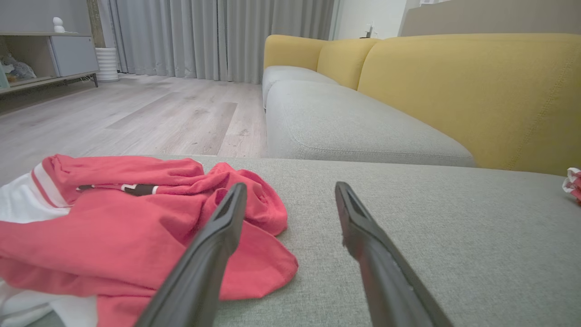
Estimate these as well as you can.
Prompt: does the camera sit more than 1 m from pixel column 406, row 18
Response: yes

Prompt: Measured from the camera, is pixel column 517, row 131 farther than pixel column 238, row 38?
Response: no

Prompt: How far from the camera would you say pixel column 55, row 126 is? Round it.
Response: approximately 1.3 m

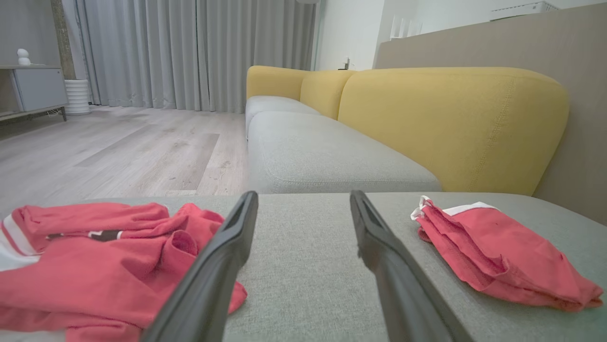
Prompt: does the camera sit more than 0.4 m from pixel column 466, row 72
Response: yes

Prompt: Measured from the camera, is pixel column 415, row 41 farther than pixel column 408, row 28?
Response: no

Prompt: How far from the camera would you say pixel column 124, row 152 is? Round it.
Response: approximately 1.5 m

